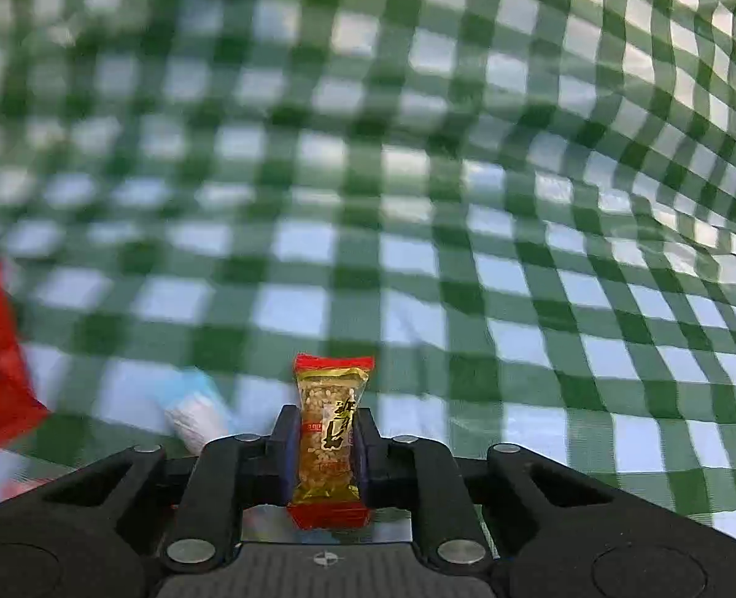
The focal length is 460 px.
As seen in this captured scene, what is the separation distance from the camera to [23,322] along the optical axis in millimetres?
178

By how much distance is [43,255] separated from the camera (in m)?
0.215

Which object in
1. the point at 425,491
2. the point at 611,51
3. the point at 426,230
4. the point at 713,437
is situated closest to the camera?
the point at 425,491

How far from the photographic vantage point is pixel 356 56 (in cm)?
30.9

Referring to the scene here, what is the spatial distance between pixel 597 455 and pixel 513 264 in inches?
5.01

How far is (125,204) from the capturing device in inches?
10.22

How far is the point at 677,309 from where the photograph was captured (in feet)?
0.855

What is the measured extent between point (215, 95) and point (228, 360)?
22.5cm

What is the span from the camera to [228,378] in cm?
17.8

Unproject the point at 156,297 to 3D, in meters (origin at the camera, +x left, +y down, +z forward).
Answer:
(0.101, -0.001, 0.204)

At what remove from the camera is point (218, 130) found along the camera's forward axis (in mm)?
310

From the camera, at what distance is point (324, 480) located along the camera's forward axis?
0.121 m

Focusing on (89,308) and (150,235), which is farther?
(150,235)

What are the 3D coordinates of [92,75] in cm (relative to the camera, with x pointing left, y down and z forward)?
(21.6, -18.3, 28.9)

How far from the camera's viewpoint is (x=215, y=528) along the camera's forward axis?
0.059 meters

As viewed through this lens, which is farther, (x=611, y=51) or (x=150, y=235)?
(x=611, y=51)

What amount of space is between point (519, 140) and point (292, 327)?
0.251 metres

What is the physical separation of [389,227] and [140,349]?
156mm

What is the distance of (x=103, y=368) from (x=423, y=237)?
0.187 meters

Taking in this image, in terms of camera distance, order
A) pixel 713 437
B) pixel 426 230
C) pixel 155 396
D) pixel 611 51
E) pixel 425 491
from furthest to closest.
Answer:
pixel 611 51, pixel 426 230, pixel 713 437, pixel 155 396, pixel 425 491

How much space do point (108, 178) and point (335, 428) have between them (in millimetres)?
260

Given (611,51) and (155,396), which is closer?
(155,396)

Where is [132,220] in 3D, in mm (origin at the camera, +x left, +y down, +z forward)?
(140, -48, 247)
